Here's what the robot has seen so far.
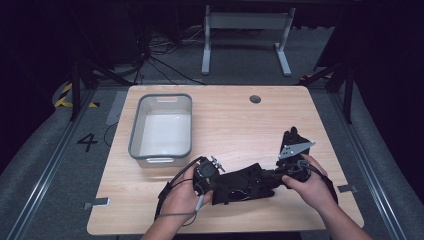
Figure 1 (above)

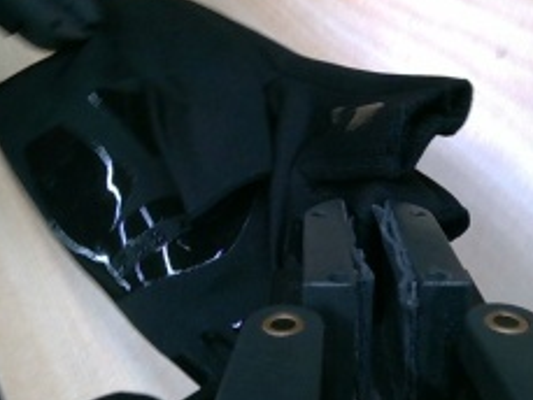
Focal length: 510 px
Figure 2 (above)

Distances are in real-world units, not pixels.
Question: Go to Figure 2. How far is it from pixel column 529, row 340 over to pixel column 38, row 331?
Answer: 0.195 m

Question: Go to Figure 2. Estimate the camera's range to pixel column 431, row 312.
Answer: 0.072 m

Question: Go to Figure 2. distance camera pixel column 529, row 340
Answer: 0.060 m

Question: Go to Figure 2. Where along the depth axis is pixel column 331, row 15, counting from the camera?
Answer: 0.225 m

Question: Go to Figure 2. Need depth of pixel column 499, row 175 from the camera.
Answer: 0.173 m

